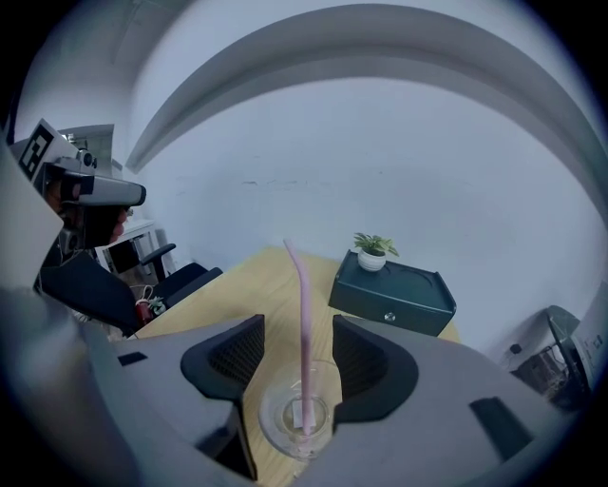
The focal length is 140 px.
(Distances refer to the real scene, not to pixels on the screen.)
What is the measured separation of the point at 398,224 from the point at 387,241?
0.461 ft

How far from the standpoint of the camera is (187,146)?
1.907ft

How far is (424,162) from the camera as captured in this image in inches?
11.47

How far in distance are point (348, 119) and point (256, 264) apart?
1.684ft

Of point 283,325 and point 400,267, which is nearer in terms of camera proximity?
point 283,325

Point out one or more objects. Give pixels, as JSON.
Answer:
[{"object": "clear cup", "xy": [296, 424]}, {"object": "pink bent straw", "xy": [305, 320]}]

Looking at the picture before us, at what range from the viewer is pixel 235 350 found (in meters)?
0.069

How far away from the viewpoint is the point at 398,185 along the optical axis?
13.48 inches

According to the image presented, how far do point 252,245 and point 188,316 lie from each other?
1.367 ft

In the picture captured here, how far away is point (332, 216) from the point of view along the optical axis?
1.465 ft

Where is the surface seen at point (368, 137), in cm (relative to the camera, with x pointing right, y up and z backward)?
(17.7, 29.3, -32.7)

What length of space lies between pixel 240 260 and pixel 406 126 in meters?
0.823

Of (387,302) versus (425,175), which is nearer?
(387,302)

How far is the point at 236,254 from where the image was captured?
68.5 cm

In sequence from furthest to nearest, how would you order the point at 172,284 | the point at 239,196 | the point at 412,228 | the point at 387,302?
the point at 172,284
the point at 239,196
the point at 412,228
the point at 387,302

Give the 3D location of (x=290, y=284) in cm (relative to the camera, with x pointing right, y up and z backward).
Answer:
(-3.6, -10.6, -35.6)

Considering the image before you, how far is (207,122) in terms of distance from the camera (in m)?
0.486

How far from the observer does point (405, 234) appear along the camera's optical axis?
1.235 feet
